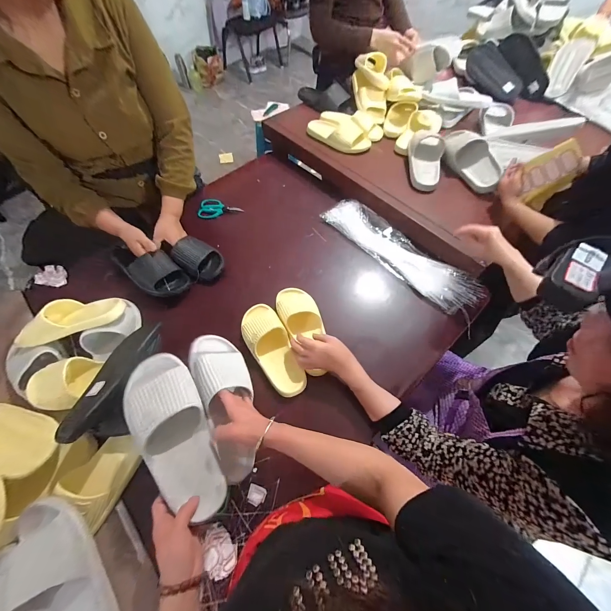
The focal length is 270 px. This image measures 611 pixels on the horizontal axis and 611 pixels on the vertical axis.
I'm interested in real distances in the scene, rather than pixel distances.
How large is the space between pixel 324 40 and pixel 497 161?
2.860ft

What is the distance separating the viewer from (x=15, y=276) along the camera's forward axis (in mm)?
1513

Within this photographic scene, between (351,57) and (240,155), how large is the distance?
5.023 ft

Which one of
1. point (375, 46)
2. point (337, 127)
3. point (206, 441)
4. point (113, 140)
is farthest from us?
point (375, 46)

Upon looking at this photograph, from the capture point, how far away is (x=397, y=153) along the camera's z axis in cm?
93.0

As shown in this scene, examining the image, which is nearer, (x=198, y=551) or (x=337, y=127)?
(x=198, y=551)

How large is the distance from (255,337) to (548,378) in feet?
1.866

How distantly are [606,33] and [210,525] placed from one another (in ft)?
6.892

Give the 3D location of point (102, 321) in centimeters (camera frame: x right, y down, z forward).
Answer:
(-47.7, 3.7, 62.7)

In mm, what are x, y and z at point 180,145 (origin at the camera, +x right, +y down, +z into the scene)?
(-332, -426, 710)

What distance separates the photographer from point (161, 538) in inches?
14.26

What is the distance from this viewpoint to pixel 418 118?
3.265ft

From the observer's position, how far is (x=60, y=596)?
438mm

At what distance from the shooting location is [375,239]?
829 mm

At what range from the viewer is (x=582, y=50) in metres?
1.012

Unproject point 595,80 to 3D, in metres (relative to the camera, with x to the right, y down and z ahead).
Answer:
(1.229, -0.953, 1.132)

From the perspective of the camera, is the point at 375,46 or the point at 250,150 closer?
the point at 375,46

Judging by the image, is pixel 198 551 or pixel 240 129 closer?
pixel 198 551

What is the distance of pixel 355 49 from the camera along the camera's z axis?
3.373ft

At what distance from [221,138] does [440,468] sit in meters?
2.625

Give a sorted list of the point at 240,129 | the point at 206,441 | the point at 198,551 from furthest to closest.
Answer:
1. the point at 240,129
2. the point at 206,441
3. the point at 198,551

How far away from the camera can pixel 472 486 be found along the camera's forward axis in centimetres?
43.0

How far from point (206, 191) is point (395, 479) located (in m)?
0.969
